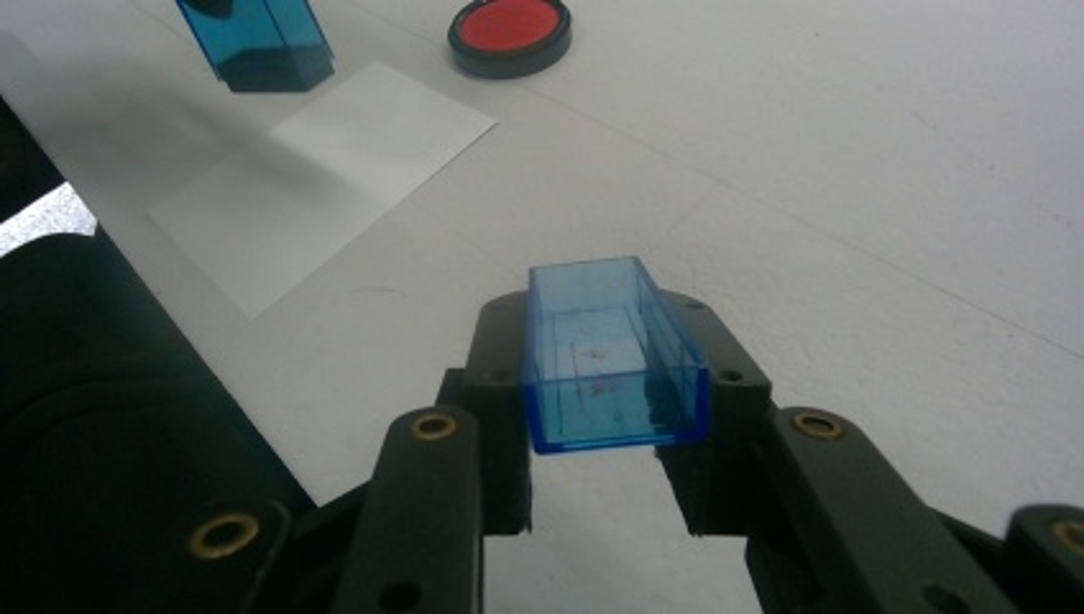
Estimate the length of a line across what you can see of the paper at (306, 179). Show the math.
Real size ≈ 14.4 cm
Endpoints: (201, 265), (422, 87)
Apparent size = sqrt((422 - 201)^2 + (265 - 87)^2) = 284 px
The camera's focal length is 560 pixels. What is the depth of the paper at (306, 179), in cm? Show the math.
Distance = focal length * real size / apparent size = 560 * 14.4 / 284 = 28.4 cm
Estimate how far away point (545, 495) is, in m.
0.174
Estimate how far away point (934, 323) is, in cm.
18.9
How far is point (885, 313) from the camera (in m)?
0.194
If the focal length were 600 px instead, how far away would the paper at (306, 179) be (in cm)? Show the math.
Distance = focal length * real size / apparent size = 600 * 14.4 / 284 = 30.4 cm
